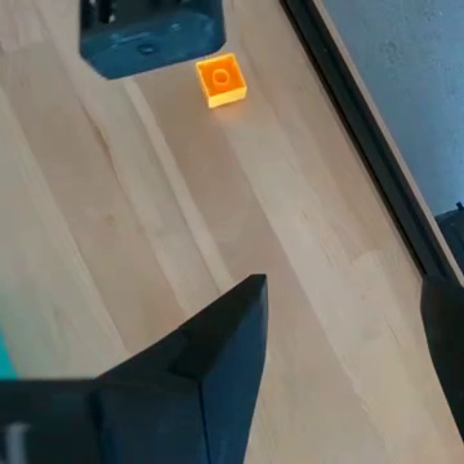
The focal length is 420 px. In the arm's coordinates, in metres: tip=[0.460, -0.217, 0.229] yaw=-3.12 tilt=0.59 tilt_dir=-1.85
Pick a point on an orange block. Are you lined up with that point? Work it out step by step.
Orange block: pixel (219, 80)
Spot straight below the gripper: (250, 312)
Gap right in the image ≈ -0.032 m
Gap up in the image ≈ 0.188 m
Image right, in the arm's axes = (cos(yaw), sin(yaw)) = (cos(-3.12), sin(-3.12)) = (-1.000, -0.022)
Image up, in the arm's axes = (-sin(yaw), cos(yaw)) = (0.022, -1.000)
Move = gap right * image right + gap up * image up = -0.032 * (-1.000, -0.022) + 0.188 * (0.022, -1.000) = (0.036, -0.187) m
Target = tip + move = (0.460, -0.217) + (0.036, -0.187) = (0.496, -0.404) m
Distance to move = sqrt(0.036^2 + (-0.187)^2) = 0.190 m
Lined up (within 0.02 m)? 0.190 >= 0.02, so no
